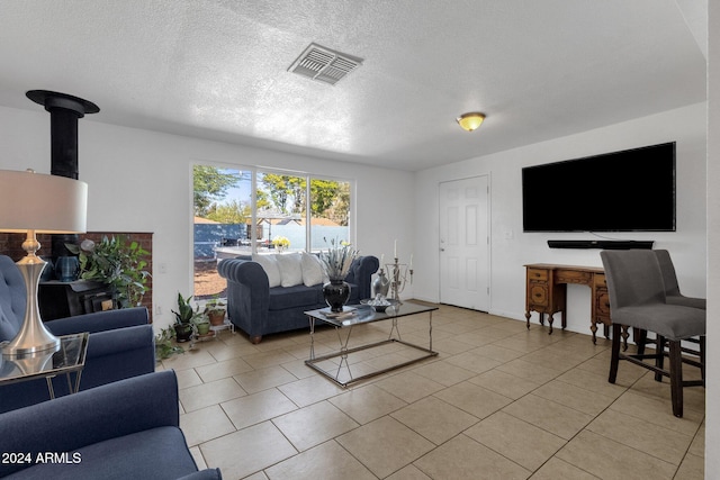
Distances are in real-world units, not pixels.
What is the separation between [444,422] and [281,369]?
139 cm

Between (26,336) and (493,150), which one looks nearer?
(26,336)

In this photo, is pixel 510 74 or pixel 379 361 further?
pixel 379 361

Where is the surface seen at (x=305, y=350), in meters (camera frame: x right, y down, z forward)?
(-0.53, 1.07, 3.23)

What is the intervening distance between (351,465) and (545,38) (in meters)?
2.56

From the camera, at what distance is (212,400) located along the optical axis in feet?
7.27

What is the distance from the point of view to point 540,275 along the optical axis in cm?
381

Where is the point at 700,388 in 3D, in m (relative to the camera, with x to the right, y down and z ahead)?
(2.44, 1.06, 2.38)

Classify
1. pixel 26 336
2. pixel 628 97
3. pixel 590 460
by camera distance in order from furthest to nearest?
1. pixel 628 97
2. pixel 590 460
3. pixel 26 336

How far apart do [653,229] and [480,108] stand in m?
2.05

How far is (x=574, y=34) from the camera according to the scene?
6.30ft

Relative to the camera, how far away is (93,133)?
3338mm

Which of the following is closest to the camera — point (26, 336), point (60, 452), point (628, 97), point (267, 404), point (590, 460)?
point (60, 452)

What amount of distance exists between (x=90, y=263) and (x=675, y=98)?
5187mm

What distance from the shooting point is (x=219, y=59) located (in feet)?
7.13

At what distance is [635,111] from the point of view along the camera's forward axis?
3.15 meters

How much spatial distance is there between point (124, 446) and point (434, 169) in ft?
17.6

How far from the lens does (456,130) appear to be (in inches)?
145

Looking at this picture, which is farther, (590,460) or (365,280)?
(365,280)

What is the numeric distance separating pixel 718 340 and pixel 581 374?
6.73 feet

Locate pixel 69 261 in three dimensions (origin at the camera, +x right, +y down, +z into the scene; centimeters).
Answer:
(-238, 18, 272)

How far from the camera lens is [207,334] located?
358 cm

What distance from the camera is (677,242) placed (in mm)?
3107
